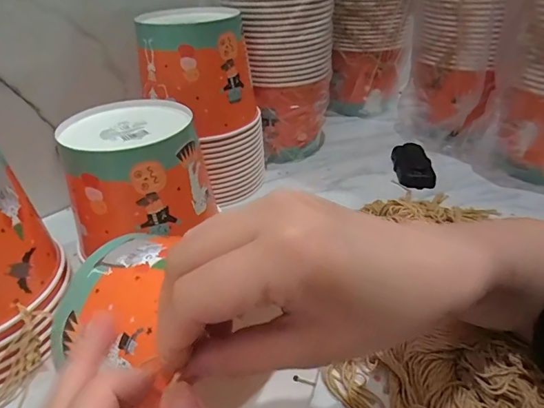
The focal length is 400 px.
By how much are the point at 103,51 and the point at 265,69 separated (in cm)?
21.9

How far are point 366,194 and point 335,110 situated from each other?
0.30 metres

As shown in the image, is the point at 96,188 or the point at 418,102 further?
the point at 418,102

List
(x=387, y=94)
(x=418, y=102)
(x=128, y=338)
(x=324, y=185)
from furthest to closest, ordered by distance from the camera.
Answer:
(x=387, y=94)
(x=418, y=102)
(x=324, y=185)
(x=128, y=338)

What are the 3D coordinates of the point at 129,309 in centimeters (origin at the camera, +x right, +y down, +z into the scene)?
(-8.3, 6.2, 23.6)

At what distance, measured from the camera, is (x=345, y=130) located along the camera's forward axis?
75.9 centimetres

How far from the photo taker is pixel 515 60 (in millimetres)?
527

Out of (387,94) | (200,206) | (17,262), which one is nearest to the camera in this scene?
(17,262)

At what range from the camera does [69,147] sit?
14.05 inches

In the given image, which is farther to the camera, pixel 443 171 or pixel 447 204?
pixel 443 171

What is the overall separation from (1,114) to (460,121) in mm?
650

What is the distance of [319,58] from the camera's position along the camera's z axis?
1.945 ft

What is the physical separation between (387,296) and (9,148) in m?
0.51

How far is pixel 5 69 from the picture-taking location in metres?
0.47

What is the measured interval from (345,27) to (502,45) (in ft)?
0.87

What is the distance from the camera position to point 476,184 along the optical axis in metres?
0.58

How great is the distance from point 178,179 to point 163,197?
0.02 meters

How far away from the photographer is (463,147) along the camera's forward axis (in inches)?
25.11

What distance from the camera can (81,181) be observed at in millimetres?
370

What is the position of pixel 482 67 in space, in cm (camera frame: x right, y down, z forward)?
(30.8, -19.9, 59.3)

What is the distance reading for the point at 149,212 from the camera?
382 millimetres

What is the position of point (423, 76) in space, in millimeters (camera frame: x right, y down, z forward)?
(248, -210, 663)
